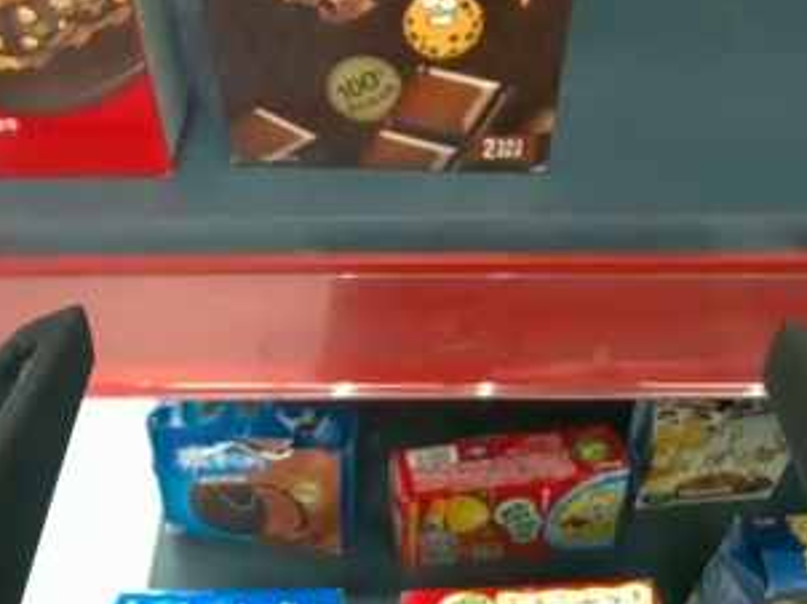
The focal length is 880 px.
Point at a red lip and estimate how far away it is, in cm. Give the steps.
Location: (468, 327)
Edges: (476, 257), (476, 394)
Span in pixels = 394 - 257 = 137 px
Physical span ~ 3.9 cm
Depth = focal length * physical span / span in pixels = 880 * 3.9 / 137 = 25.1 cm
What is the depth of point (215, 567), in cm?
63.4
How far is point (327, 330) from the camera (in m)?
0.24
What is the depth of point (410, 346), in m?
0.24
